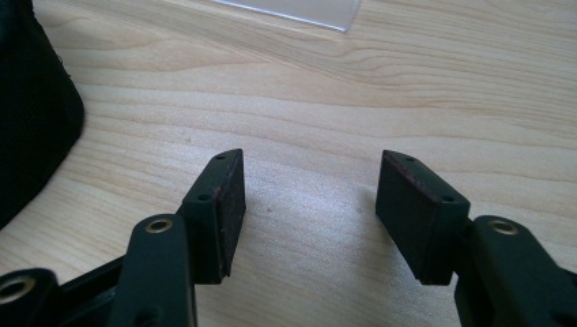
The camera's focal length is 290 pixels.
Could you estimate how far the spot at pixel (204,59) is from the camera (millimetres)? No need to be exact. 146 millimetres.
Okay, the spot at pixel (51,100) versus the spot at pixel (53,289): which one's closer to the camera? The spot at pixel (53,289).
Please tell me the depth of the spot at pixel (301,213) as seen from the camera. (Unit: millimetres) No need to be exact. 107 millimetres.
Looking at this photo, would you say the spot at pixel (140,232) is nearer to the camera than the spot at pixel (78,236)? Yes.
Is the gap between the camera and the spot at pixel (448,241) smaller than 40 millimetres? No.
Can you measure the spot at pixel (448,241) to the spot at pixel (78,236) (millimetres)? No need to be exact. 115 millimetres.
